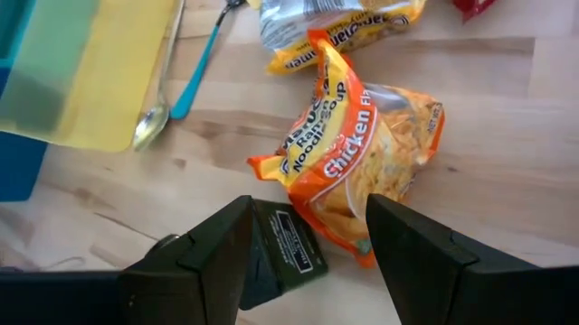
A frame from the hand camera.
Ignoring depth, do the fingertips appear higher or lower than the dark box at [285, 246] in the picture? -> higher
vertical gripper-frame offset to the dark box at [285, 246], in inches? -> down 2.3
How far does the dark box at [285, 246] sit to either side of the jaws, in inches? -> left 0.5
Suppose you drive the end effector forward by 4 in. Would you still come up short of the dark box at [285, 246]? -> no
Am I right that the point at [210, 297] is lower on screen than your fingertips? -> yes
